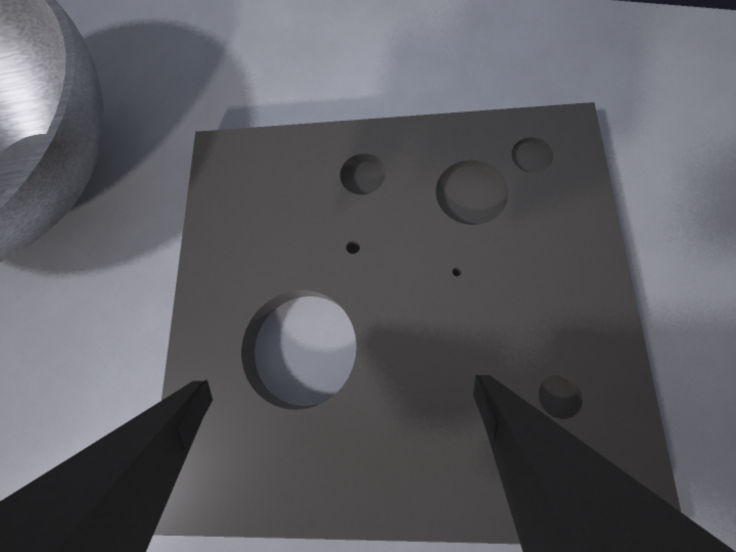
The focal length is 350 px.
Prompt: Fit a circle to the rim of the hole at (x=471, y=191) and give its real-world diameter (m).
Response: around 0.035 m

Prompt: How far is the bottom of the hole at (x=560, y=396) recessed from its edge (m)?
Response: around 0.005 m

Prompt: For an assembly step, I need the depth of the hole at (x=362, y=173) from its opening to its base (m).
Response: around 0.008 m

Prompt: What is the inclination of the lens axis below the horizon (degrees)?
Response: around 75 deg

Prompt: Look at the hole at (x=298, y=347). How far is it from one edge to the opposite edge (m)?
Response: around 0.053 m

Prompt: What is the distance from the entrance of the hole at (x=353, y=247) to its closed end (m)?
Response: around 0.008 m

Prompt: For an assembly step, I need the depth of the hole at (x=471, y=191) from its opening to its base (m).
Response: around 0.006 m

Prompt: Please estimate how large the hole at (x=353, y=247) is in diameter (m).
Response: around 0.007 m

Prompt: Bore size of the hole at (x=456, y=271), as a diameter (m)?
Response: around 0.004 m

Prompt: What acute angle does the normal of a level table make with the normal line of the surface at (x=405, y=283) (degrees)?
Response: around 0 deg

